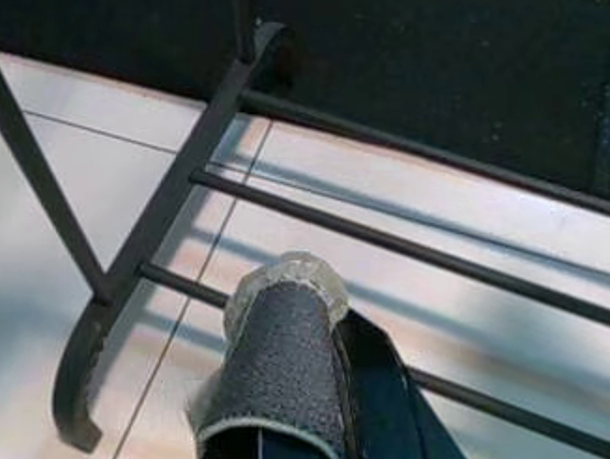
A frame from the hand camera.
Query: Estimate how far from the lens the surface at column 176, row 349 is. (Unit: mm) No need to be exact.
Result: Maybe 745 mm.
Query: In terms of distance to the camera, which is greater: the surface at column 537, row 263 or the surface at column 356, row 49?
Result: That would be the surface at column 356, row 49.
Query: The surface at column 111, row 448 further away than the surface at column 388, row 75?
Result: no
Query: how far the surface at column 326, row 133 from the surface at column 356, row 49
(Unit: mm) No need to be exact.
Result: Best guess: 132 mm.
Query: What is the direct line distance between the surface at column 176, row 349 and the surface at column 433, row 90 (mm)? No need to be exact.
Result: Looks like 419 mm.
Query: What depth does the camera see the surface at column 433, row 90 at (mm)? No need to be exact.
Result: Estimated at 889 mm.
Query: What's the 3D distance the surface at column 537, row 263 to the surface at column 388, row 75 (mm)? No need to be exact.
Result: About 285 mm.
